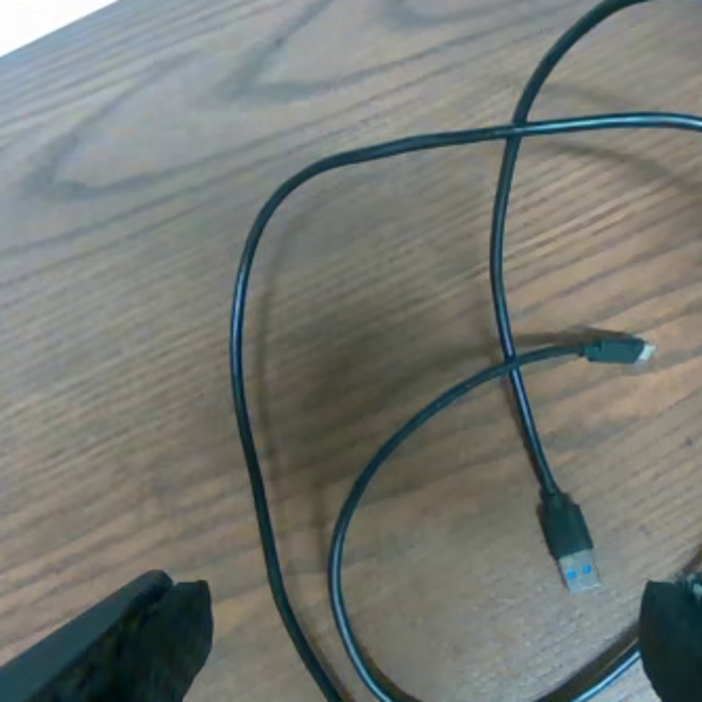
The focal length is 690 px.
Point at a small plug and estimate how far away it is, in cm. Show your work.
Pixel: (560, 511)
Opposite edges: (553, 494), (585, 590)
Size in the image = sqrt((585 - 553)**2 + (590 - 494)**2) = 101 px
Physical size ~ 3.6 cm
Distance from the camera = focal length * physical size / size in the image = 690 * 3.6 / 101 = 24.6 cm
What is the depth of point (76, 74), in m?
0.366
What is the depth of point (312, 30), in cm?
35.9
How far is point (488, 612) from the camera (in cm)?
24.9
